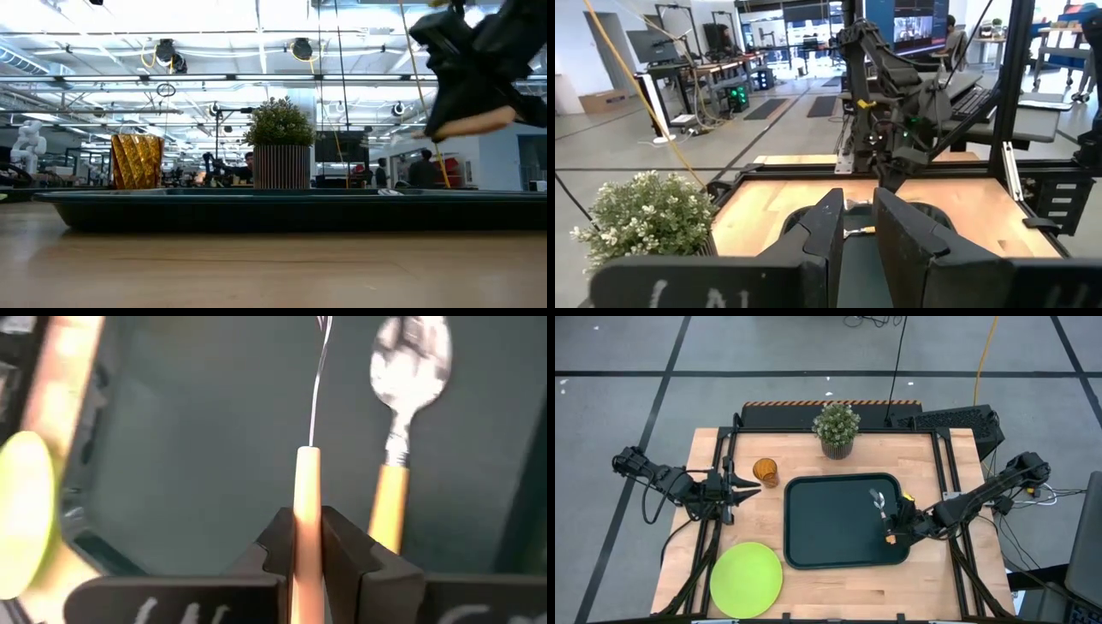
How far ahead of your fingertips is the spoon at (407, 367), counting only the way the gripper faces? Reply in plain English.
The approach depth from the fingertips to the spoon at (407, 367) is about 72 mm.
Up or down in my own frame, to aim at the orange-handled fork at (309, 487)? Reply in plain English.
To face the orange-handled fork at (309, 487) head-on, the arm should shift in its camera frame up.
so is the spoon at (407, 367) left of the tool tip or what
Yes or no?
no
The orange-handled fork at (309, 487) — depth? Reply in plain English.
The range from the camera to the orange-handled fork at (309, 487) is 98 mm.
